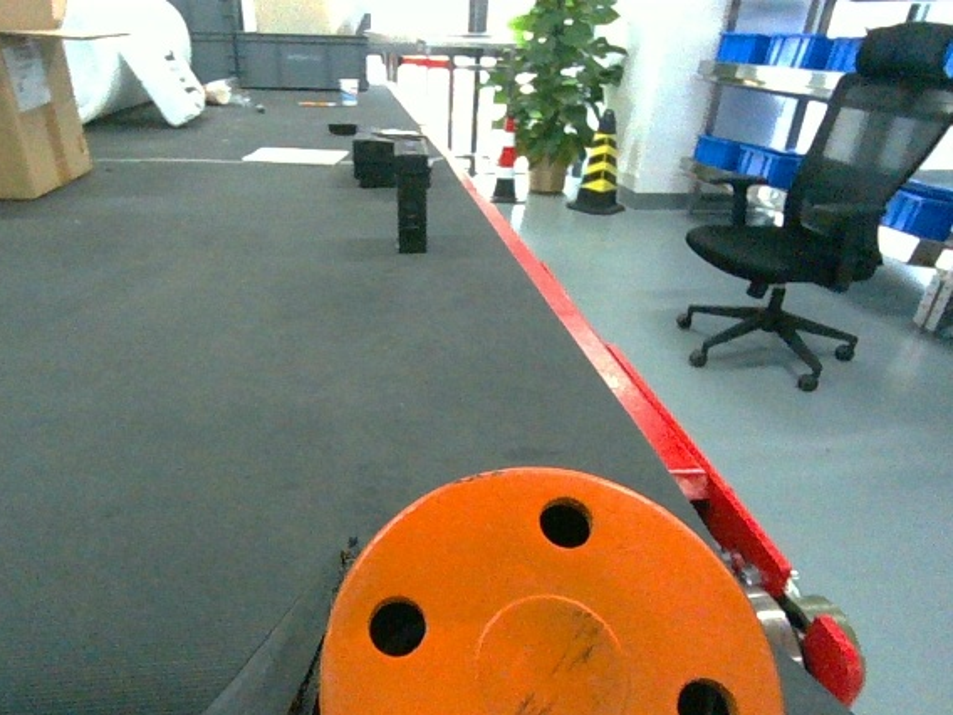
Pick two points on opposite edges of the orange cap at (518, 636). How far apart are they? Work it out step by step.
Real size ≈ 4.3 cm
Edges: (326, 636), (765, 636)
Size in the image = 765 - 326 = 439 px
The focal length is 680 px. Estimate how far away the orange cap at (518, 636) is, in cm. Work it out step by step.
Depth = focal length * real size / size in the image = 680 * 4.3 / 439 = 6.7 cm
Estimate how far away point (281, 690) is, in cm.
6.7
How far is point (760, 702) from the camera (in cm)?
6.3
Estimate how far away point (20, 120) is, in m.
1.08
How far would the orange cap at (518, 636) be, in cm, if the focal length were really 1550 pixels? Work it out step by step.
Depth = focal length * real size / size in the image = 1550 * 4.3 / 439 = 15.2 cm
